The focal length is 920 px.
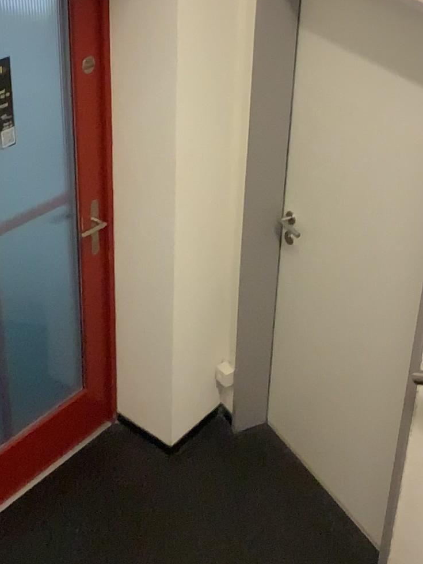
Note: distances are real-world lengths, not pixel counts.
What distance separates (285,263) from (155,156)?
72cm

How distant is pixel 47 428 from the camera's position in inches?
147

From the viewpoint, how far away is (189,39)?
294 centimetres

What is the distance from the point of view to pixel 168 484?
12.0ft

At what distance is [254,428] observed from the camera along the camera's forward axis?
3.91m

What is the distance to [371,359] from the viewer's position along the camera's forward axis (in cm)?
318

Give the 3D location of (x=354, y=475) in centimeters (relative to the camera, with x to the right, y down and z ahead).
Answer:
(52, 70, 343)

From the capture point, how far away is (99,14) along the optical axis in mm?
2985

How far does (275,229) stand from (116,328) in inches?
29.3

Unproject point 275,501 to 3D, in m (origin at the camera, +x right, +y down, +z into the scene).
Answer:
(0.25, 0.83, 3.59)

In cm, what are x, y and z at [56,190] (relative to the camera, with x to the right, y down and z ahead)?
(-71, -41, 416)

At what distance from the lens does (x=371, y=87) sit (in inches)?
109

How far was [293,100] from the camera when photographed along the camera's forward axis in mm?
3141

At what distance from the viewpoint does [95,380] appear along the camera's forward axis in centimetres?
381
